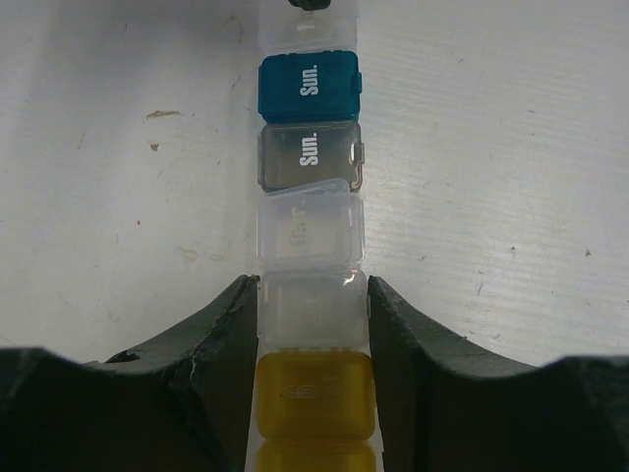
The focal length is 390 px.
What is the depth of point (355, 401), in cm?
12.7
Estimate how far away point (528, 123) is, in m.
0.163
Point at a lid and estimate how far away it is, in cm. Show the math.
Position in the image: (300, 154)
Opposite edges: (258, 156), (363, 156)
Size in pixels = 363 - 258 = 105 px
Real size: about 4.0 cm
Distance from the camera = focal length * real size / size in pixels = 390 * 4.0 / 105 = 14.9 cm
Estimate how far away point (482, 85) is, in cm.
16.7
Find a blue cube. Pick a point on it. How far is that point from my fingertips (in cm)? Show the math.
Where the fingertips would meet: pixel (315, 286), depth: about 14.9 cm
Blue cube: pixel (315, 86), depth: about 14.8 cm
Ahead = object depth - fingertip depth = 14.8 - 14.9 = -0.1 cm
Right of the fingertips: about 0.0 cm
Down from the fingertips: about -7.7 cm
Distance = sqrt(ahead^2 + right^2 + down^2) = sqrt((-0.1)^2 + 0.0^2 + (-7.7)^2) = 7.7 cm
